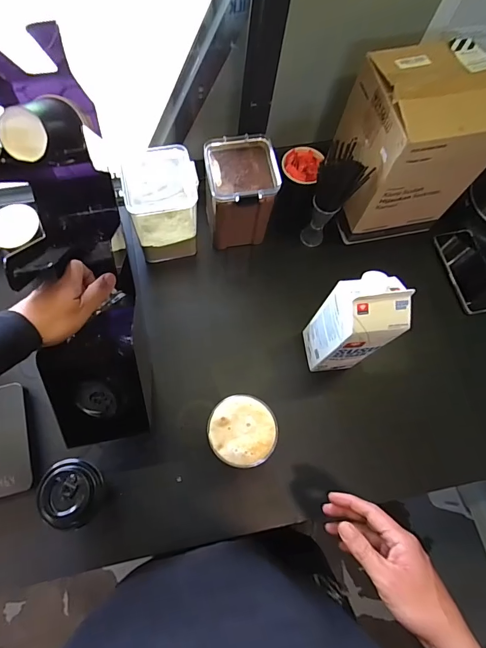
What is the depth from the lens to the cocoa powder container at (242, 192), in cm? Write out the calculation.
Edges: (242, 135), (242, 246)
True size across the view: about 19.0 cm
Size in the image = 246 - 135 = 111 px
Focal length: about 380 px
Distance = focal length * true size / size in the image = 380 * 19.0 / 111 = 65.0 cm
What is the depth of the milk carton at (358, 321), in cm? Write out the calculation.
Edges: (307, 359), (414, 289)
True size across the view: about 18.0 cm
Size in the image = sqrt((414 - 307)^2 + (359 - 289)^2) = 128 px
Distance = focal length * true size / size in the image = 380 * 18.0 / 128 = 53.4 cm
